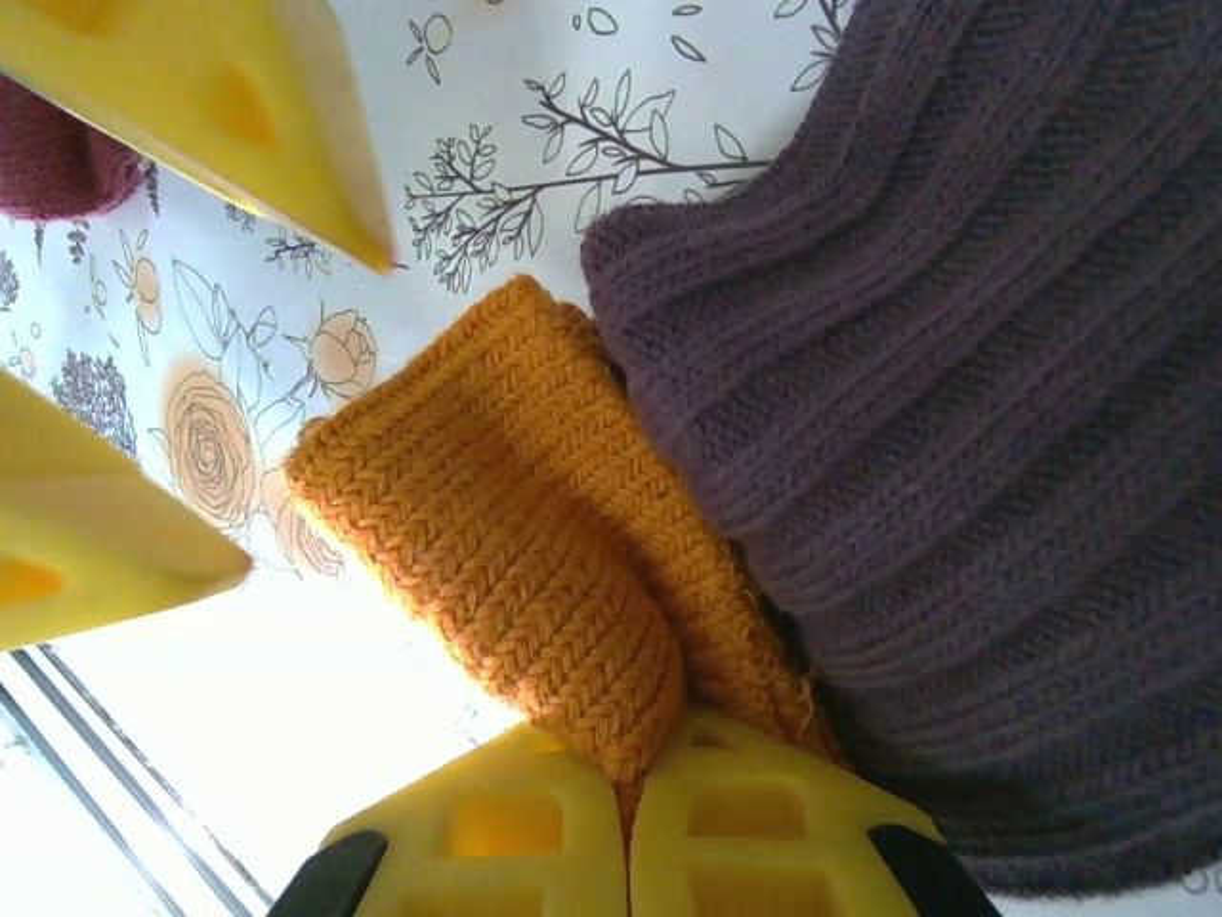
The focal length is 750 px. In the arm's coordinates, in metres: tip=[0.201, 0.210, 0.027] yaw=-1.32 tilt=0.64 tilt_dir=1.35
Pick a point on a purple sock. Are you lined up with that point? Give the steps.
Purple sock: pixel (955, 383)
Spot straight below the gripper: (696, 683)
Offset right in the picture ≈ 0.035 m
Offset up in the picture ≈ 0.046 m
Picture right, in the arm's axes = (cos(yaw), sin(yaw)) = (cos(-1.32), sin(-1.32)) = (0.248, -0.969)
Picture up, in the arm's axes = (-sin(yaw), cos(yaw)) = (0.969, 0.248)
Move = offset right × picture right + offset up × picture up = 0.035 × (0.248, -0.969) + 0.046 × (0.969, 0.248) = (0.053, -0.023) m
Target = tip + move = (0.201, 0.210) + (0.053, -0.023) = (0.254, 0.187) m
Distance to move = √(0.053² + (-0.023)²) = 0.058 m
Lined up (within 0.02 m)? 0.058 ≥ 0.02, so no
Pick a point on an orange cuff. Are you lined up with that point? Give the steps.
Orange cuff: pixel (495, 556)
Spot straight below the gripper: (696, 683)
Offset right in the picture ≈ -0.005 m
Offset up in the picture ≈ 0.028 m
Picture right, in the arm's axes = (cos(yaw), sin(yaw)) = (cos(-1.32), sin(-1.32)) = (0.248, -0.969)
Picture up, in the arm's axes = (-sin(yaw), cos(yaw)) = (0.969, 0.248)
Move = offset right × picture right + offset up × picture up = -0.005 × (0.248, -0.969) + 0.028 × (0.969, 0.248) = (0.026, 0.012) m
Target = tip + move = (0.201, 0.210) + (0.026, 0.012) = (0.227, 0.222) m
Distance to move = √(0.026² + 0.012²) = 0.029 m
Lined up (within 0.02 m)? 0.029 ≥ 0.02, so no
